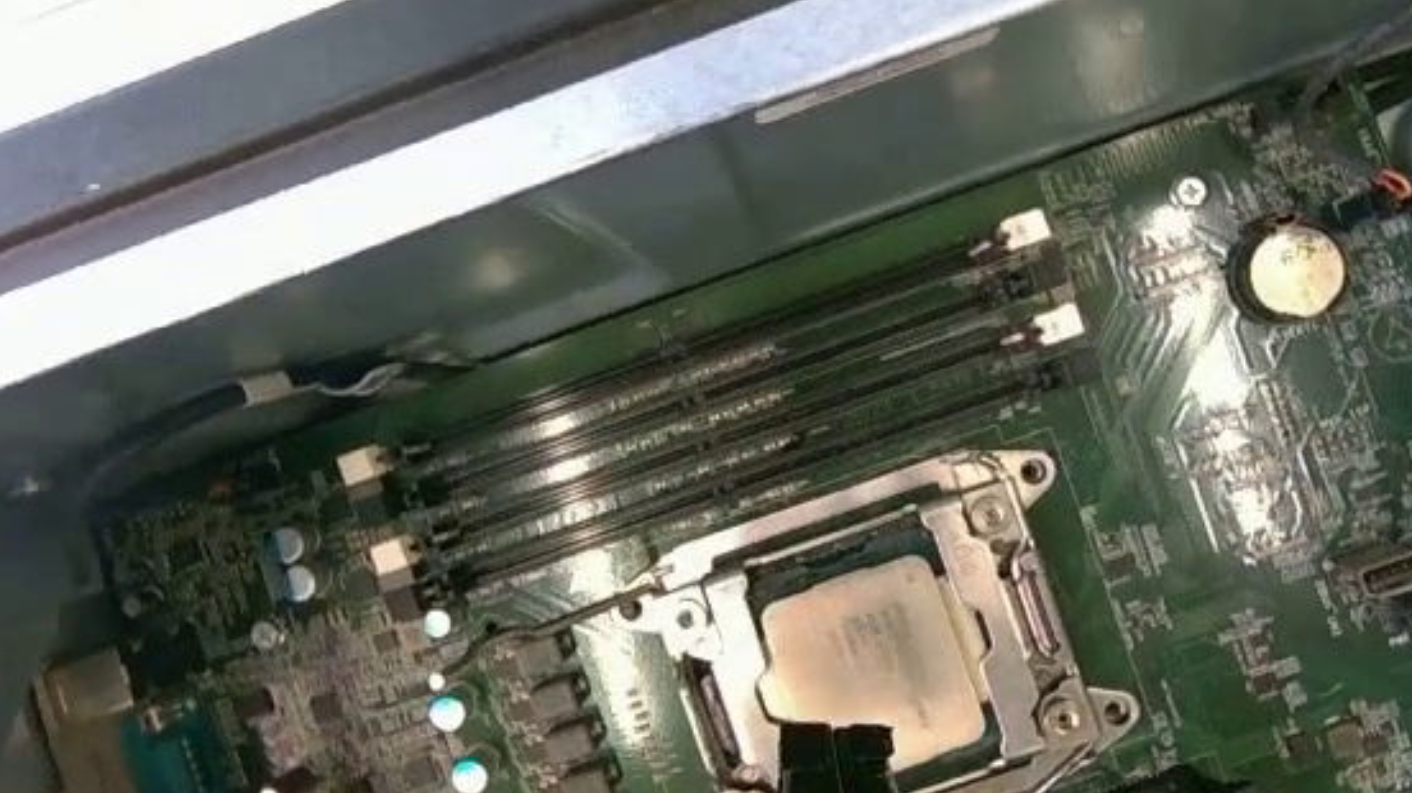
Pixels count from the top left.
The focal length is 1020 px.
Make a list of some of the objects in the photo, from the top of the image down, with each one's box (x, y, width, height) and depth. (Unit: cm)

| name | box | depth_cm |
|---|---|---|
| black memory slot | [463, 327, 540, 210] | 22.4 |
| black cable | [74, 381, 177, 131] | 17.4 |
| silver cylindrical capacitor | [269, 524, 43, 41] | 22.3 |
| silver cylindrical capacitor | [284, 563, 36, 41] | 22.3 |

